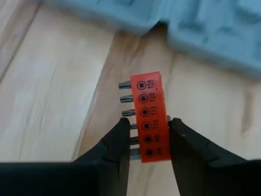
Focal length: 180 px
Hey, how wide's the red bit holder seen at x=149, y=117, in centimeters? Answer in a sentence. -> From the image, the width of the red bit holder seen at x=149, y=117 is estimated at 1.6 cm.
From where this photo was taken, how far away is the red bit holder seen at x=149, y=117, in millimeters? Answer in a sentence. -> From the viewpoint of this photo, the red bit holder seen at x=149, y=117 is 99 mm away.
